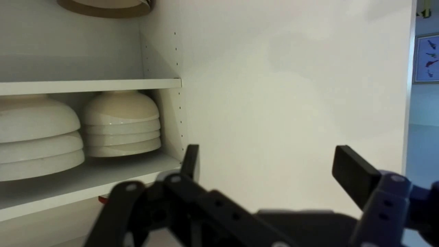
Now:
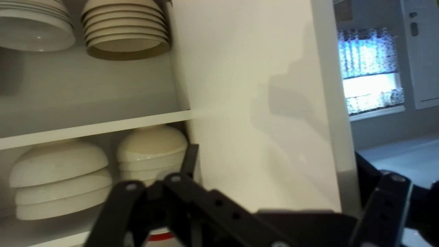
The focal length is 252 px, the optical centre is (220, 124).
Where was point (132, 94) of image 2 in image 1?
[93, 54]
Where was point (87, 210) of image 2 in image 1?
[47, 175]
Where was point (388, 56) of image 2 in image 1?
hidden
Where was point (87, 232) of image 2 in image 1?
[64, 195]
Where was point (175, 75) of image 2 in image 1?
[147, 42]
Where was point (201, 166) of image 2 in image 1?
[179, 134]
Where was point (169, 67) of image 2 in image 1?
[136, 32]
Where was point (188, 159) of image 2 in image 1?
on the gripper
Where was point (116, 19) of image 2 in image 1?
out of view
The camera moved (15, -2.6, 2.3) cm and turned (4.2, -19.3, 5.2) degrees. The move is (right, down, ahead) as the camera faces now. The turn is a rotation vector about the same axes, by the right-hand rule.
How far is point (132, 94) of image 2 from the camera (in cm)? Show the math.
Match in image 1: (93, 54)
Lens distortion: small
Without the rotation = (93, 54) rotated by (-4.2, 19.3, -5.2) degrees = (184, 86)
Parallax in x = 184 - 132 = 52 px
Pixels from centre = 184 - 220 = -36 px
Depth = (focal length · move right - pixels from centre · move ahead) / parallax = (252 · 15 - (-36) · 2.3) / 52 = (3780 - (-82.8)) / 52 = 3862.8 / 52 = 74.3 cm
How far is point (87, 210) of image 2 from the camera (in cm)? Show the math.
Match in image 1: (47, 175)
Lens distortion: small
Without the rotation = (47, 175) rotated by (-4.2, 19.3, -5.2) degrees = (155, 196)
Parallax in x = 155 - 87 = 68 px
Pixels from centre = 155 - 220 = -65 px
Depth = (focal length · move right - pixels from centre · move ahead) / parallax = (252 · 15 - (-65) · 2.3) / 68 = (3780 - (-149.5)) / 68 = 3929.5 / 68 = 57.8 cm
